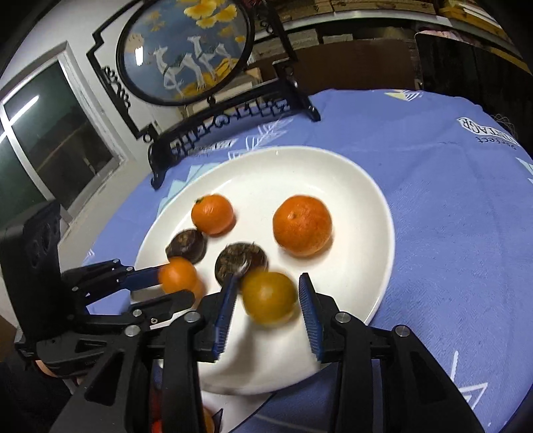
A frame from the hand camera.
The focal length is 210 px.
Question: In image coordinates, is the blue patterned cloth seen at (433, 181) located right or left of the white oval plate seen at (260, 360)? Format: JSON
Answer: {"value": "right"}

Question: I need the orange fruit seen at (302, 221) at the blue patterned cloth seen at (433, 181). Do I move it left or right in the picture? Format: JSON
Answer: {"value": "right"}

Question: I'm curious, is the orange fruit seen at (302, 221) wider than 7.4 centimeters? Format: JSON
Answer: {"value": false}

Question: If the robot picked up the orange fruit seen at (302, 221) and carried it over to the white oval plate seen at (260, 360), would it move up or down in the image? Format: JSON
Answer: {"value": "down"}

